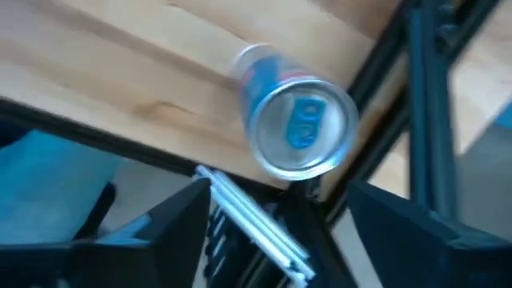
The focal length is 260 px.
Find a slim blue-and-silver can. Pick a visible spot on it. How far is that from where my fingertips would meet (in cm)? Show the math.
Where the fingertips would meet: at (286, 189), depth ≈ 10.9 cm
Slim blue-and-silver can: at (299, 111), depth ≈ 12.2 cm
Forward = object depth - fingertip depth = 12.2 - 10.9 = 1.3 cm
Right of the fingertips ≈ 0.8 cm
Down from the fingertips ≈ -3.4 cm
Total distance = sqrt(forward^2 + right^2 + down^2) = sqrt(1.3^2 + 0.8^2 + (-3.4)^2) = 3.7 cm
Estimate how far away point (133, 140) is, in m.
0.262
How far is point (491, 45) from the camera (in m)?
0.255
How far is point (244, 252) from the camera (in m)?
0.353
